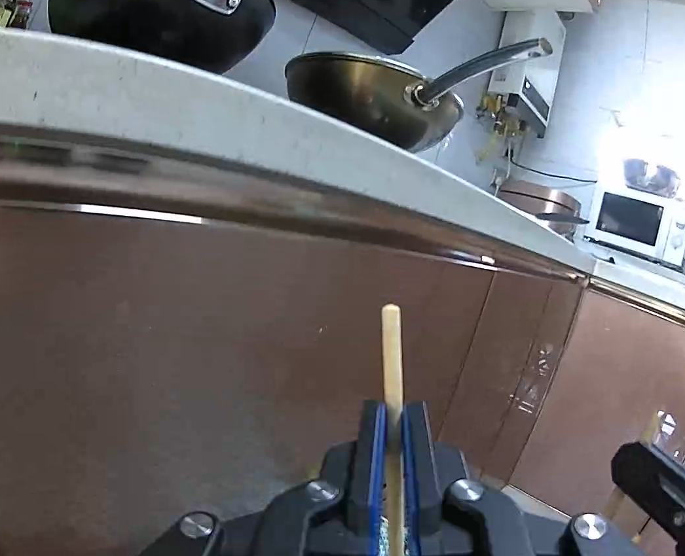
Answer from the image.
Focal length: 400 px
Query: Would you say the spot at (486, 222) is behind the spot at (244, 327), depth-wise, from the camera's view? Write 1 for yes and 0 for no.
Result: 1
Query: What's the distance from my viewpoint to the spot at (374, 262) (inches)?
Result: 13.1 inches
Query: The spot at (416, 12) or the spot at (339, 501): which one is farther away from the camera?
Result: The spot at (416, 12)
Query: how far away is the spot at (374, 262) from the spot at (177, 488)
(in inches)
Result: 9.5 inches
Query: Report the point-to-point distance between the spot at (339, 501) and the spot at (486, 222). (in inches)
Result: 15.9 inches
